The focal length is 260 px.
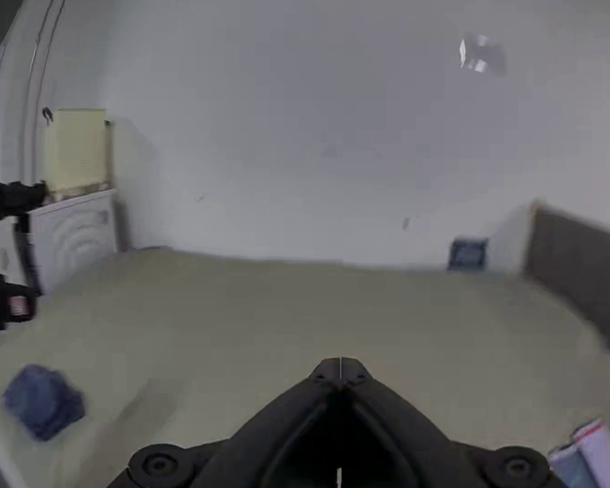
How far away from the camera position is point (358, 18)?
46.6cm

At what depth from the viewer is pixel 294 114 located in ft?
1.815

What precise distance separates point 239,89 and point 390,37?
385 millimetres

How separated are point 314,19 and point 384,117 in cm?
31.3

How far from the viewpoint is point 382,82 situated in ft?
1.645

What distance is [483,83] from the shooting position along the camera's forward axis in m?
0.453

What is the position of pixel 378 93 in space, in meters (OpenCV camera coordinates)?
(0.155, -0.343, 0.511)

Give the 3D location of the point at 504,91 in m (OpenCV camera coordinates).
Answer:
(0.486, -0.396, 0.445)

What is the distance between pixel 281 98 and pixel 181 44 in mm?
368

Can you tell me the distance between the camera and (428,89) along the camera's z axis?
487 mm

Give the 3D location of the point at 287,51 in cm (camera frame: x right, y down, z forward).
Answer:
(-5.9, -45.8, 51.4)

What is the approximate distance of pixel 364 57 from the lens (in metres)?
0.492

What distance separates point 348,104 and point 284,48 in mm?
218

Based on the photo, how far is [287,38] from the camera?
19.88 inches

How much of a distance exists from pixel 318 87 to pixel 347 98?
0.238 ft

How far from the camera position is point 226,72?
21.55 inches

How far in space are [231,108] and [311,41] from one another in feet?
0.822

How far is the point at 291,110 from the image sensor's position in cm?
55.2
